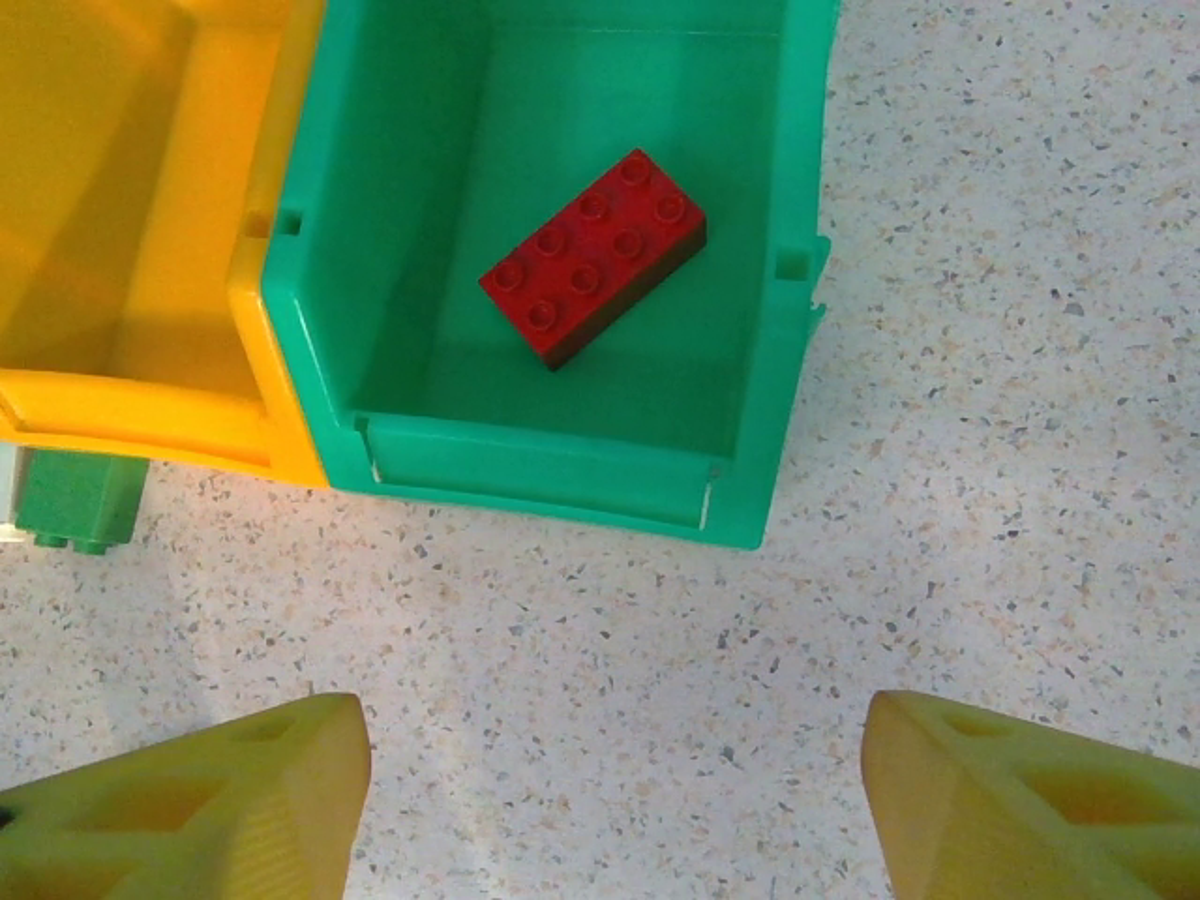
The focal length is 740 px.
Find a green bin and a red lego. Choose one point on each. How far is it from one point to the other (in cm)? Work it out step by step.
Green bin: pixel (546, 479), depth ≈ 19.2 cm
Red lego: pixel (595, 255), depth ≈ 21.8 cm
Gap across the image ≈ 6.7 cm
Depth gap = 21.8 − 19.2 = 2.6 cm
Distance = √(gap across the image² + depth gap²) = √(6.7² + 2.6²) = 7.2 cm
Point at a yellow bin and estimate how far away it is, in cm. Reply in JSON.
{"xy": [132, 402], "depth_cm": 20.2}
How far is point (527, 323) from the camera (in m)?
0.21
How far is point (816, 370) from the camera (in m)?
0.22
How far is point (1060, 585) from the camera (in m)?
0.20
